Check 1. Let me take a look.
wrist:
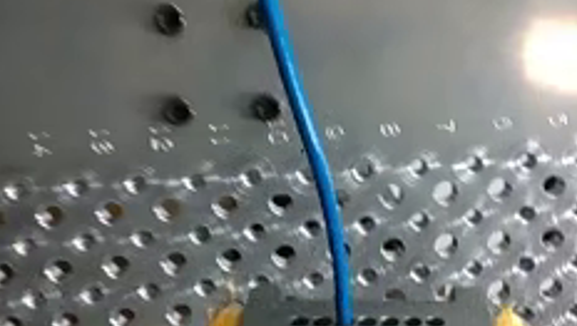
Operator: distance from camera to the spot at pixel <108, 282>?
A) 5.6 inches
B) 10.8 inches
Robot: B
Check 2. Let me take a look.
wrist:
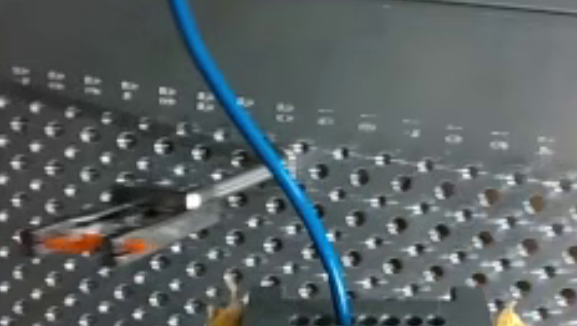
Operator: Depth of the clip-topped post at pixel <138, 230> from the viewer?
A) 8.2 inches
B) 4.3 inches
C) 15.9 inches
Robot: A
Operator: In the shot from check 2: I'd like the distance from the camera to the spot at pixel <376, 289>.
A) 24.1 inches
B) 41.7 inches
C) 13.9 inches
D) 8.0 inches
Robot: C
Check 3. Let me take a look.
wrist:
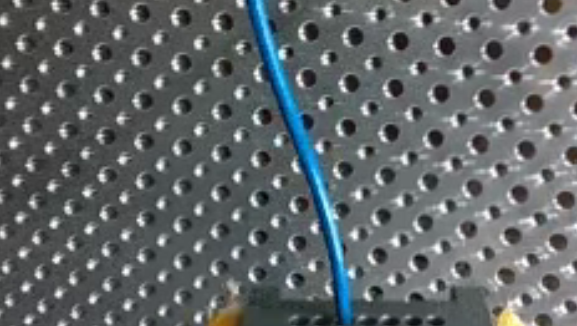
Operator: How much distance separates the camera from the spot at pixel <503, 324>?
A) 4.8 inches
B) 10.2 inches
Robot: A
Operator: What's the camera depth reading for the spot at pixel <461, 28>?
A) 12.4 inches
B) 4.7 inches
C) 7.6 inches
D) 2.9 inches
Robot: A
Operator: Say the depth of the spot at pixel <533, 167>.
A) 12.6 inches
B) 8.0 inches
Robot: A
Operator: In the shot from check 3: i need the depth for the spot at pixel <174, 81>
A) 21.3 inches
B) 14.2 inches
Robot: B
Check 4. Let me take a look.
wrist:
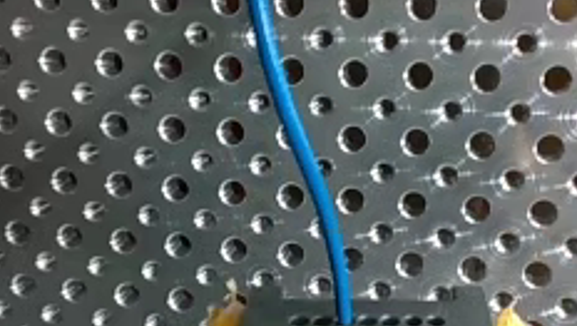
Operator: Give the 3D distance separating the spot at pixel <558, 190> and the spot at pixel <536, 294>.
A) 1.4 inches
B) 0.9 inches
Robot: A
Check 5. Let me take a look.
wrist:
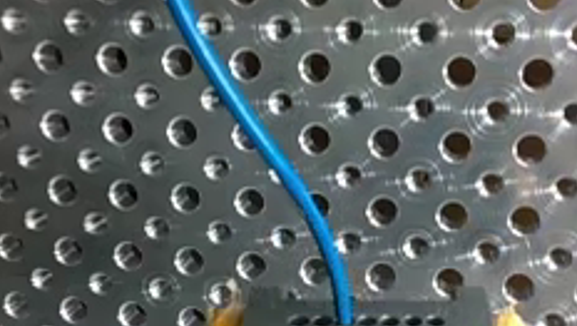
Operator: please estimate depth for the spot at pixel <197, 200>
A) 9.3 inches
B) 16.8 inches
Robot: A
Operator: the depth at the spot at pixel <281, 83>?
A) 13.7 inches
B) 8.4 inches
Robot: B
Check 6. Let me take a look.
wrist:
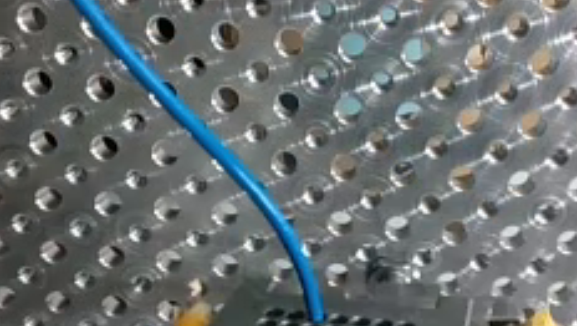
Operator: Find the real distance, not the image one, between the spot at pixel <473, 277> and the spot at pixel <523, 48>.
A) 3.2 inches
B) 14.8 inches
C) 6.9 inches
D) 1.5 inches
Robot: A
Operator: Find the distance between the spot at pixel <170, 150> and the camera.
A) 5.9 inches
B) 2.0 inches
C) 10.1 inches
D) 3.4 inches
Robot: C
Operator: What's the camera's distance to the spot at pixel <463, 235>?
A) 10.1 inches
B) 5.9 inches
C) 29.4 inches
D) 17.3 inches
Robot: A
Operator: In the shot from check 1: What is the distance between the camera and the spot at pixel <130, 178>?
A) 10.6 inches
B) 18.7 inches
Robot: A
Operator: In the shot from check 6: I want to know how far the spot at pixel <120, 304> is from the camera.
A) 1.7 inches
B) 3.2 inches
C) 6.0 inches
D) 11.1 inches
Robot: D
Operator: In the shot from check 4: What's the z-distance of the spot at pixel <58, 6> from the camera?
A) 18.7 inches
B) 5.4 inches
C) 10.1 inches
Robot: C
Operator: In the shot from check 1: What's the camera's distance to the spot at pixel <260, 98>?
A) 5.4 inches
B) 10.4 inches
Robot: B
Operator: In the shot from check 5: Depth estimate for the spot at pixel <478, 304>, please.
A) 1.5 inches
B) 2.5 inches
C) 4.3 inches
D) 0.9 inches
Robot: C
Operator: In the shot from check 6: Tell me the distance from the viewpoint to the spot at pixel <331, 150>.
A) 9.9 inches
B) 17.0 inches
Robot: A
